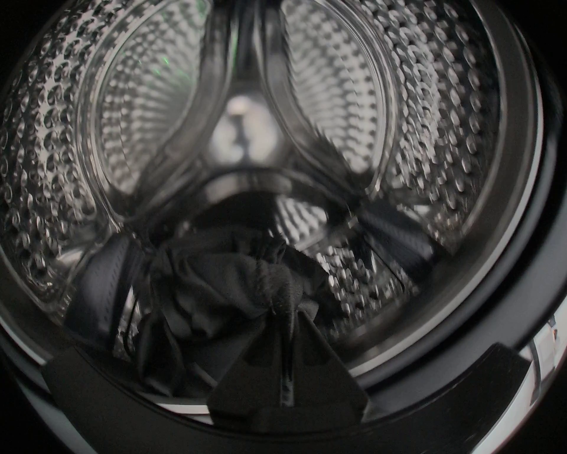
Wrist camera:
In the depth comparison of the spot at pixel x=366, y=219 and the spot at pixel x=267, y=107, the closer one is the spot at pixel x=267, y=107.
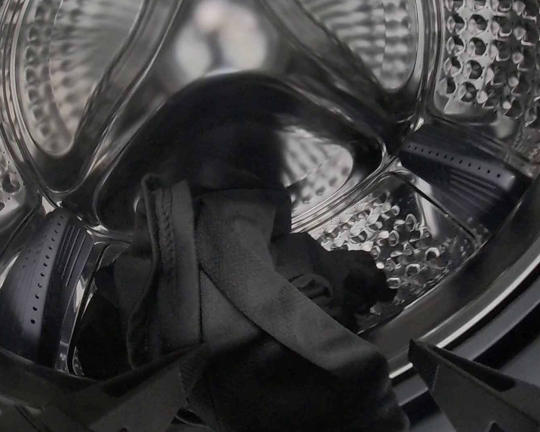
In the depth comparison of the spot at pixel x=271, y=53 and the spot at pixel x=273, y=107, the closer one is the spot at pixel x=271, y=53.
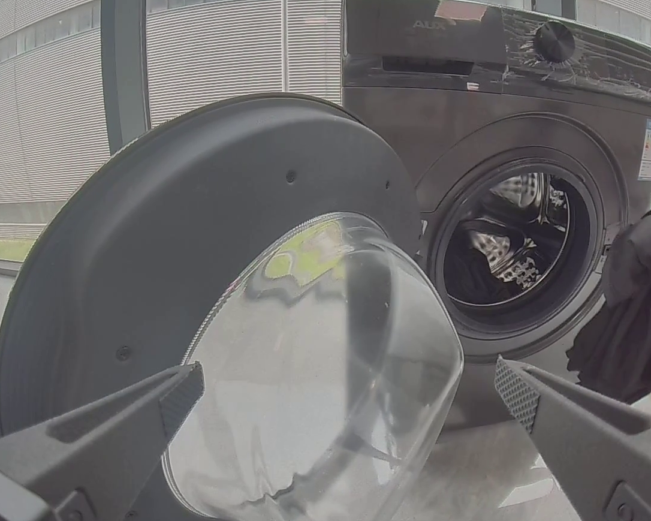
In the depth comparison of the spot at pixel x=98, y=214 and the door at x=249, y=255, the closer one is the spot at pixel x=98, y=214.
